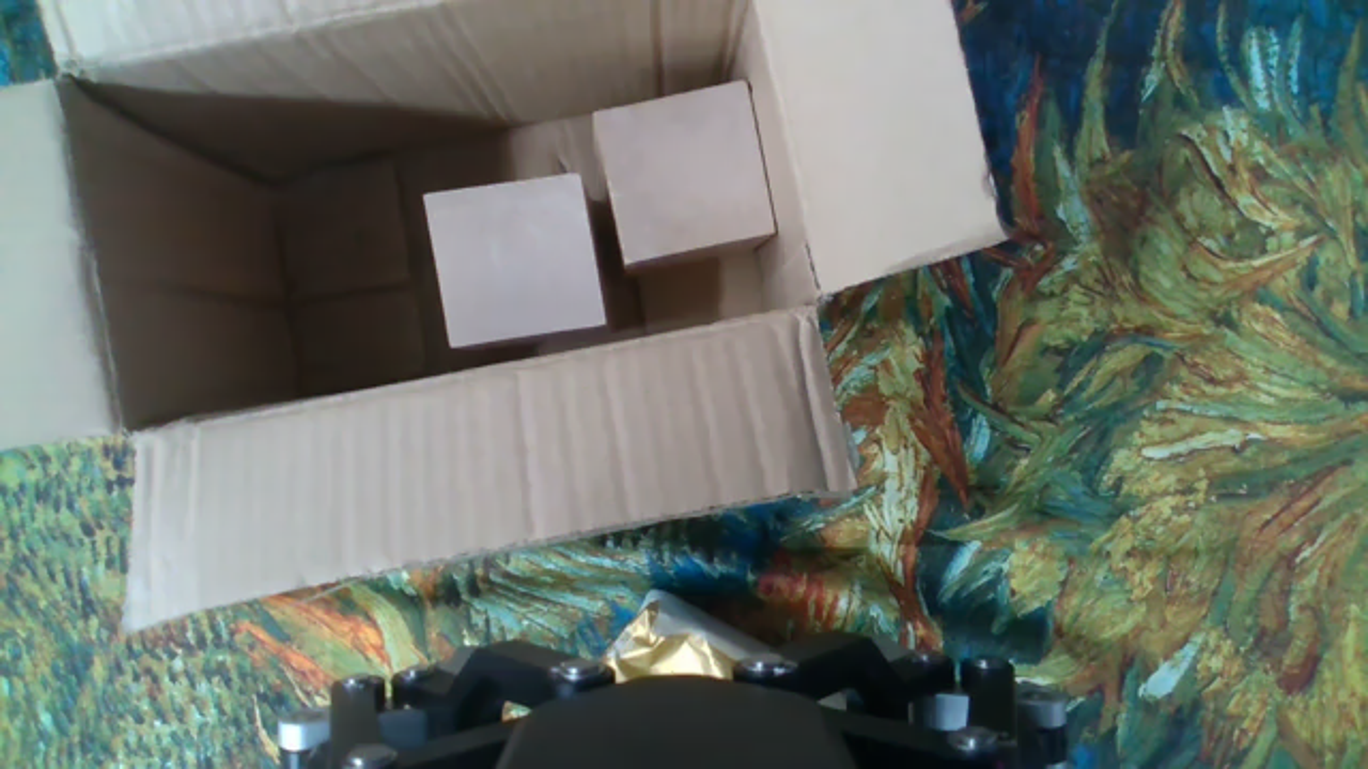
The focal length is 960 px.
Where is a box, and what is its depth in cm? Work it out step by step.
Pixel: (676, 142)
Edge pixels: (668, 96), (702, 255)
Size in the image = √((702 − 668)² + (255 − 96)²) = 163 px
Actual size ≈ 6.0 cm
Distance = focal length × actual size / size in the image = 960 × 6.0 / 163 = 35.3 cm
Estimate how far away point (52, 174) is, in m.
0.28
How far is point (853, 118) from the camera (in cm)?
27.2
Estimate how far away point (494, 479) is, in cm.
26.7
